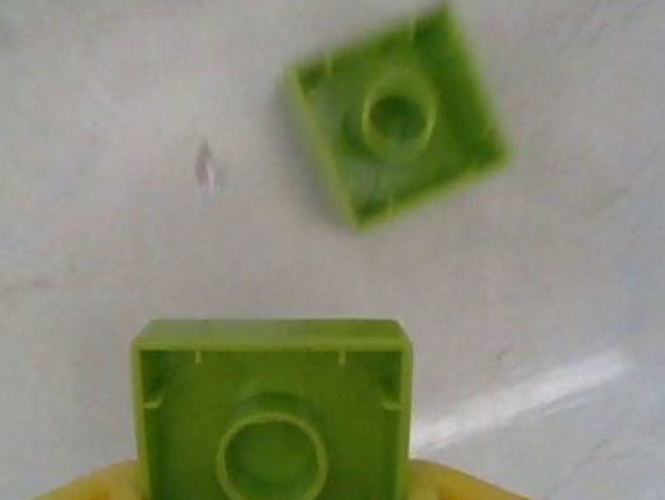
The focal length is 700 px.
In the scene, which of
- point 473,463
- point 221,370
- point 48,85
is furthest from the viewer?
point 473,463

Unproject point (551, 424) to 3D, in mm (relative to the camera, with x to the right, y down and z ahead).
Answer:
(47, 38, 155)

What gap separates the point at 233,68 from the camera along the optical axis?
13.8 cm

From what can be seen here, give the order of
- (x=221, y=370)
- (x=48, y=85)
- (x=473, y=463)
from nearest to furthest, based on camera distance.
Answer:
1. (x=221, y=370)
2. (x=48, y=85)
3. (x=473, y=463)

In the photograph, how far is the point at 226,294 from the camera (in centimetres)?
14.0

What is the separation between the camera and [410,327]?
0.486ft

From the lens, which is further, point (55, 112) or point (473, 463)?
point (473, 463)

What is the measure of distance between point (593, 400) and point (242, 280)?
0.081 metres

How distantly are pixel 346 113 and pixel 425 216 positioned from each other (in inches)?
1.31

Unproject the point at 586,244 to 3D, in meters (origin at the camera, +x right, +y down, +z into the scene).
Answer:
(0.054, -0.001, 0.154)

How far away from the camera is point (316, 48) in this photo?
0.463 feet

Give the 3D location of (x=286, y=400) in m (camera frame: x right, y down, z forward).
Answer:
(-0.005, 0.017, 0.080)

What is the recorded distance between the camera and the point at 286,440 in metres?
0.082

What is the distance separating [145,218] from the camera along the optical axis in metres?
0.137

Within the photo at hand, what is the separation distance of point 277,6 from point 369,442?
93 millimetres

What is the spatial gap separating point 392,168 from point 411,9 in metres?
0.039

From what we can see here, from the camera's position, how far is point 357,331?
3.26 inches

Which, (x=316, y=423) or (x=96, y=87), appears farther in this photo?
(x=96, y=87)

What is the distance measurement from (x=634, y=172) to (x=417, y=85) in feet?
0.199

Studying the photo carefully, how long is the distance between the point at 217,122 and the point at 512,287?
71 mm

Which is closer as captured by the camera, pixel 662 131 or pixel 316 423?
pixel 316 423

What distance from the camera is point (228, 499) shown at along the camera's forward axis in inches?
3.26

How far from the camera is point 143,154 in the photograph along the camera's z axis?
0.445ft
